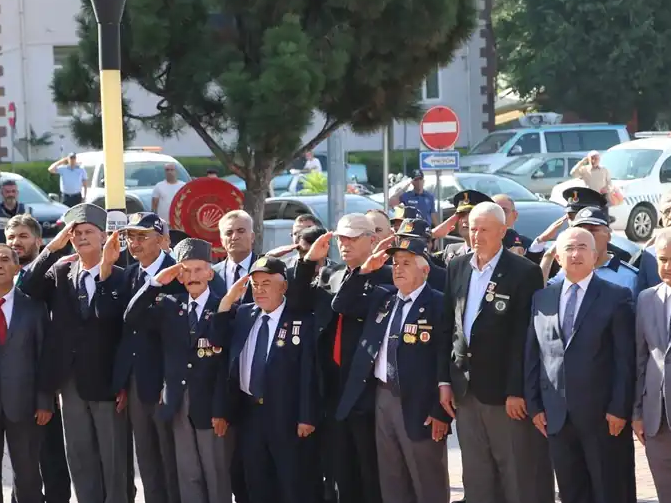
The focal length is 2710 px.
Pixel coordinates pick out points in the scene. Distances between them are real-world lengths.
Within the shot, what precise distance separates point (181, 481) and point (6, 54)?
5993cm

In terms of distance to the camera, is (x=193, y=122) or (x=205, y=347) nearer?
(x=205, y=347)

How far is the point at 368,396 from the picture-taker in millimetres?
15648

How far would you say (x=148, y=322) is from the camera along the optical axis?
16521 millimetres

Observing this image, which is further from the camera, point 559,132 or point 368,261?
point 559,132

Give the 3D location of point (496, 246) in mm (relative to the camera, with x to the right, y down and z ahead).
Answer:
(896, -28, 15081)

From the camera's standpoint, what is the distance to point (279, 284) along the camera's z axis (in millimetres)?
16061

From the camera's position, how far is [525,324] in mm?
14997

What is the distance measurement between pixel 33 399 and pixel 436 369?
9.55 ft

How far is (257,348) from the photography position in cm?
1617

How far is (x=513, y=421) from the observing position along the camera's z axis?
1499 centimetres

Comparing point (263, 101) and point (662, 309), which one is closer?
point (662, 309)

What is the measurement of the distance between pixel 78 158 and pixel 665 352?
143ft

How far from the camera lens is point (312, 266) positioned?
53.1 ft

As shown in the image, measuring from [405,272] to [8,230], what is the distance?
3.56m

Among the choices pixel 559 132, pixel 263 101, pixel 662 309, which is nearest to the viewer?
pixel 662 309

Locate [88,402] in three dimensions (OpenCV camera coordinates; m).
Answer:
(-1.56, 0.95, 17.03)

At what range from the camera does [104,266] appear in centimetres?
1675

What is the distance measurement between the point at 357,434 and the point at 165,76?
36.3 ft

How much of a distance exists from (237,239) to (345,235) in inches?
76.9

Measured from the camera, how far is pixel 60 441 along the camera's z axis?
17.7 meters

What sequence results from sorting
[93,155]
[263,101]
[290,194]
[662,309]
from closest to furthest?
[662,309]
[263,101]
[290,194]
[93,155]

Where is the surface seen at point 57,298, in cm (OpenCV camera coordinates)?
(-176, 30, 1711)
